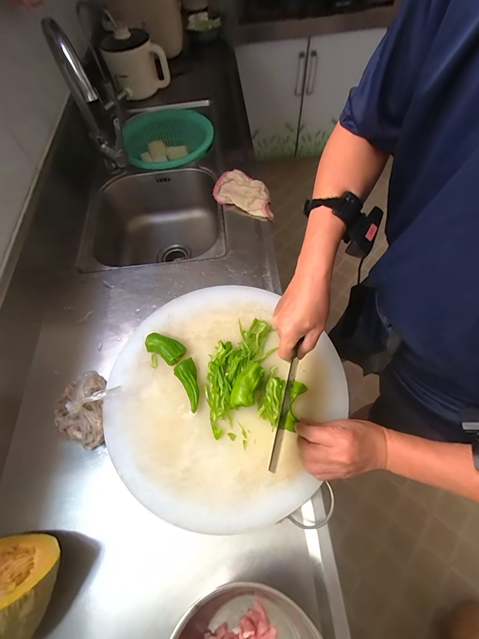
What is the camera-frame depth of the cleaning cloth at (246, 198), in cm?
76.1
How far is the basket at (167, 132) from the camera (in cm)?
99.4
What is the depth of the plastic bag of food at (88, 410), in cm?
48.4
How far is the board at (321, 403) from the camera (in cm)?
48.3
